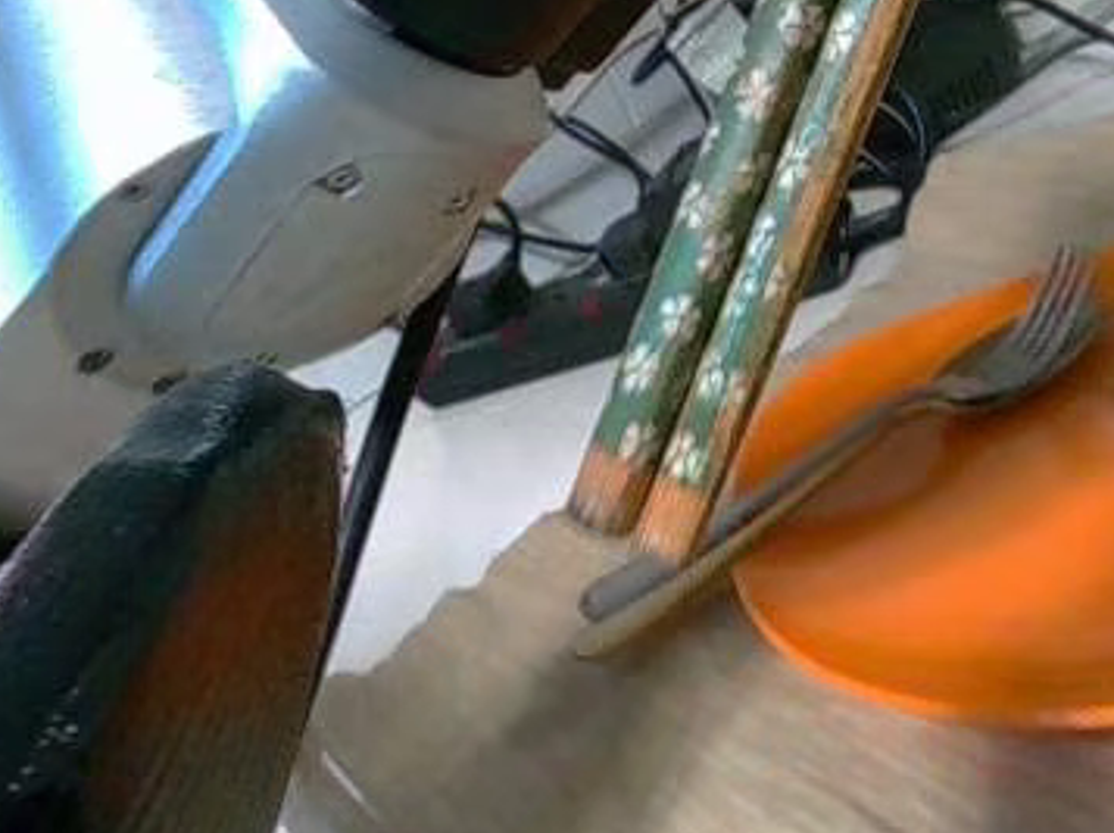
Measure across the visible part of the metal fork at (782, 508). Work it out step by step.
Physical size ≈ 19.5 cm
Edge pixels: (579, 654), (1095, 286)
Apparent size = √((1095 − 579)² + (654 − 286)²) = 634 px
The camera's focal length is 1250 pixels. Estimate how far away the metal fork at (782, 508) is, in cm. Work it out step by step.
Depth = focal length × physical size / apparent size = 1250 × 19.5 / 634 = 38.4 cm
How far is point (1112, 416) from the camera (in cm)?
33.8
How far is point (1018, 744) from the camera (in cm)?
24.9
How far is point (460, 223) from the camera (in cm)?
16.7
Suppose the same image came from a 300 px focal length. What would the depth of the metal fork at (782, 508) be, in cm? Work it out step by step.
Depth = focal length × physical size / apparent size = 300 × 19.5 / 634 = 9.2 cm
